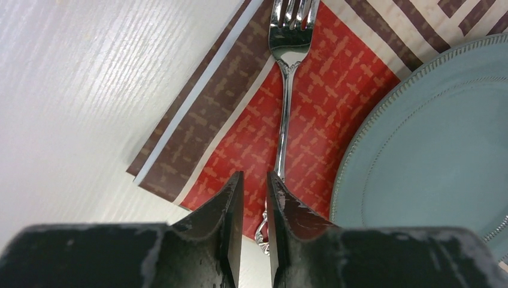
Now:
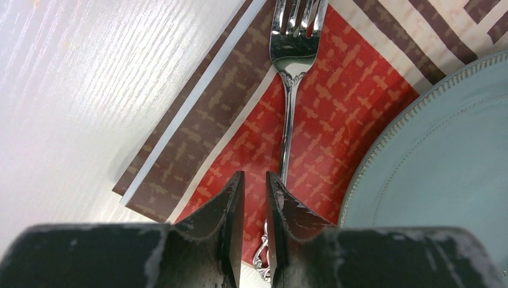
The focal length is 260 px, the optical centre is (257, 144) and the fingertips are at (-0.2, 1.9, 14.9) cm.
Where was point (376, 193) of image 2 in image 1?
[364, 171]
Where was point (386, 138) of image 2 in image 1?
[370, 123]
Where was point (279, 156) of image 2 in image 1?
[277, 139]
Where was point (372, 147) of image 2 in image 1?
[359, 130]
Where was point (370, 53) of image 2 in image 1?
[357, 43]
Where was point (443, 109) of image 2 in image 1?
[421, 93]
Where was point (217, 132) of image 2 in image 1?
[222, 116]
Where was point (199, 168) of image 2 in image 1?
[206, 149]
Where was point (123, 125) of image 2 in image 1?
[136, 110]
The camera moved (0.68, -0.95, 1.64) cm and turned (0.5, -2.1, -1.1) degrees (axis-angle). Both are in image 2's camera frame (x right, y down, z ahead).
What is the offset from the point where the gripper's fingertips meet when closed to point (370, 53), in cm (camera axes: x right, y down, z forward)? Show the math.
Same point in image 1: (357, 43)
Lens distortion: small
With the camera's turn undone = (357, 43) rotated by (-0.5, 2.1, 1.1) degrees = (370, 46)
Parallax in y = 46 - 53 = -7 px, too small to triangulate
Estimated depth ≈ 14.4 cm
Right of the camera = (x - centre x) * depth / focal length = (370 - 257) * 14.4 / 260 = 6.3 cm
Down from the camera = (y - centre y) * depth / focal length = (53 - 144) * 14.4 / 260 = -5.0 cm
From the fingertips = (right, down, depth) - fingertips = (6.3, -5.0, 14.4) - (-0.2, 1.9, 14.9) = (6.5, -6.9, -0.5) cm
If I closed now, would that point be between the fingertips? no
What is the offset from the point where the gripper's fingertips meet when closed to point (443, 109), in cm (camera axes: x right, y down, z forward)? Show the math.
Same point in image 1: (421, 93)
Lens distortion: small
With the camera's turn undone = (421, 93) rotated by (-0.5, 2.1, 1.1) degrees = (435, 97)
Parallax in y = 97 - 109 = -12 px
Pixels from centre = 97 - 144 = -47 px
Depth = (focal length * move down - pixels from centre * move ahead) / parallax = (260 * (-0.95) - (-47) * 1.64) / (-12) = (-247 - (-77.08)) / (-12) = -169.92 / (-12) = 14.2 cm
Right of the camera = (x - centre x) * depth / focal length = (443 - 257) * 14.2 / 260 = 10.2 cm
Down from the camera = (y - centre y) * depth / focal length = (109 - 144) * 14.2 / 260 = -1.9 cm
From the fingertips = (right, down, depth) - fingertips = (10.2, -1.9, 14.2) - (-0.2, 1.9, 14.9) = (10.4, -3.8, -0.7) cm
If I closed now, would that point be between the fingertips? no
